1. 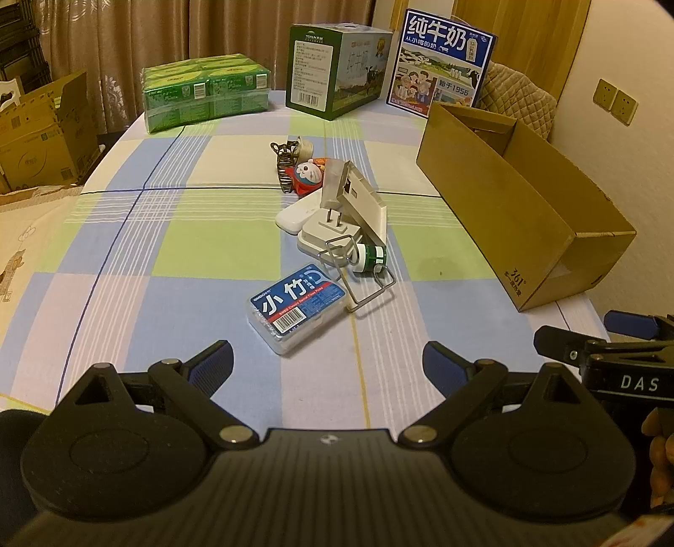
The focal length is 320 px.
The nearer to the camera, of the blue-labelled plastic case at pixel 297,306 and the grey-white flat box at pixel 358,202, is the blue-labelled plastic case.
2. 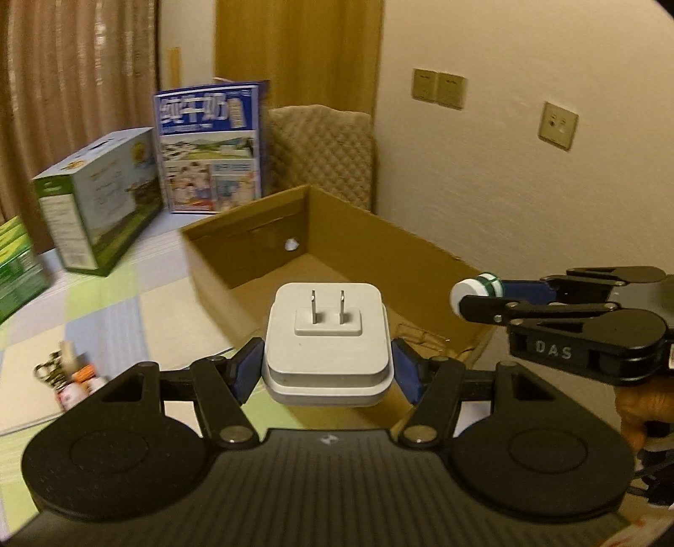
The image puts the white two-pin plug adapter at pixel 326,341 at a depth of 0.133 metres.
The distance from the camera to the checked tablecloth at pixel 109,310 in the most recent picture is 0.405 metres.
